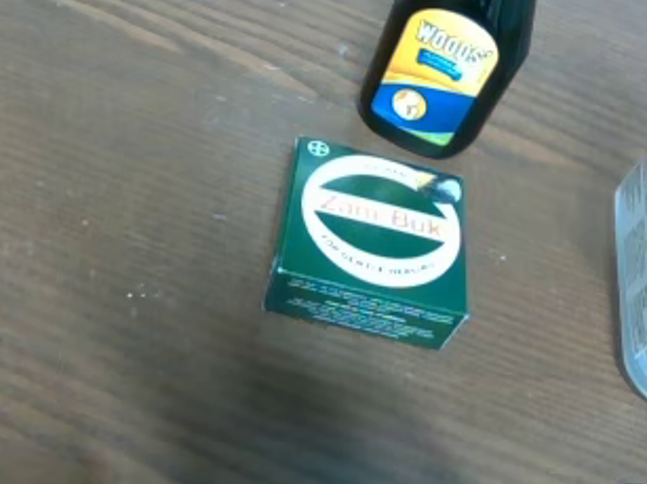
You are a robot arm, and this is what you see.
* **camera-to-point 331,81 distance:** 312 mm.
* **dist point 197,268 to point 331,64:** 131 mm.
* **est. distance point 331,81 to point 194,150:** 79 mm.
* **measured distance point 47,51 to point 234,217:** 110 mm.
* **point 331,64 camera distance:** 319 mm.
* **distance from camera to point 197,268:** 236 mm.
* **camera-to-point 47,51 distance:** 279 mm.
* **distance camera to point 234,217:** 254 mm.
